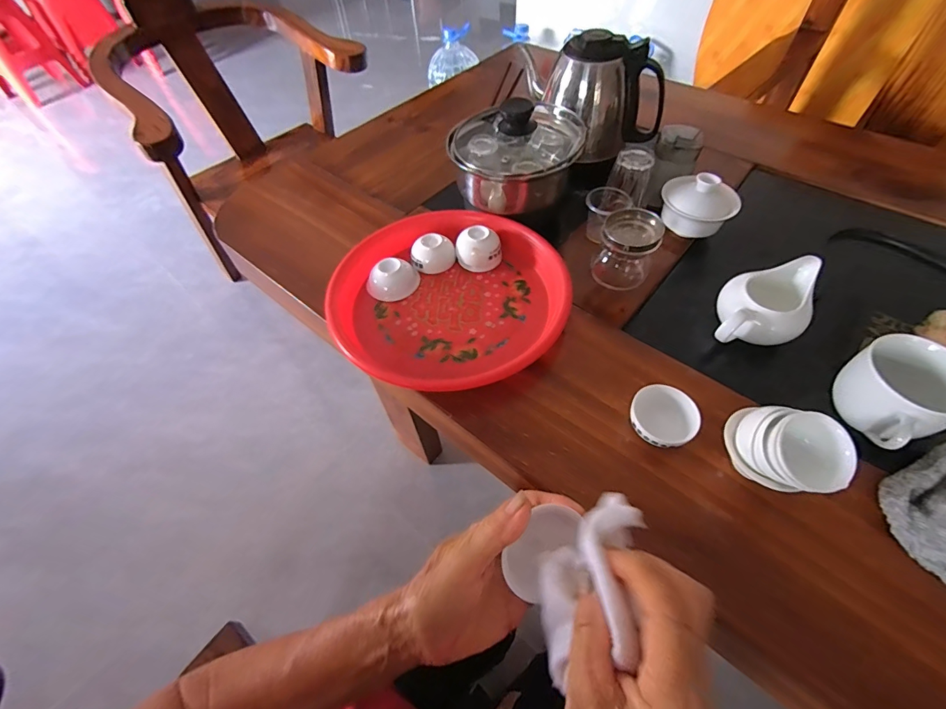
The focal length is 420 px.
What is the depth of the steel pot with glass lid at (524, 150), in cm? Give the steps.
Edges: (445, 144), (584, 144)
Physical size ≈ 17.2 cm
Size in the image = 584 - 445 = 139 px
Depth = focal length * physical size / size in the image = 420 * 17.2 / 139 = 52.0 cm
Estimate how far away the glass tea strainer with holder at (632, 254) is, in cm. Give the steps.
Edges: (640, 208), (616, 290)
Physical size ≈ 9.5 cm
Size in the image = sqrt((640 - 616)^2 + (290 - 208)^2) = 85 px
Depth = focal length * physical size / size in the image = 420 * 9.5 / 85 = 46.9 cm
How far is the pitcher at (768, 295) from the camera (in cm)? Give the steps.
Edges: (716, 300), (813, 300)
Physical size ≈ 9.7 cm
Size in the image = 813 - 716 = 97 px
Depth = focal length * physical size / size in the image = 420 * 9.7 / 97 = 42.0 cm
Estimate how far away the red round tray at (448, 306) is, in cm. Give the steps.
Edges: (323, 303), (571, 303)
Physical size ≈ 27.0 cm
Size in the image = 571 - 323 = 248 px
Depth = focal length * physical size / size in the image = 420 * 27.0 / 248 = 45.7 cm
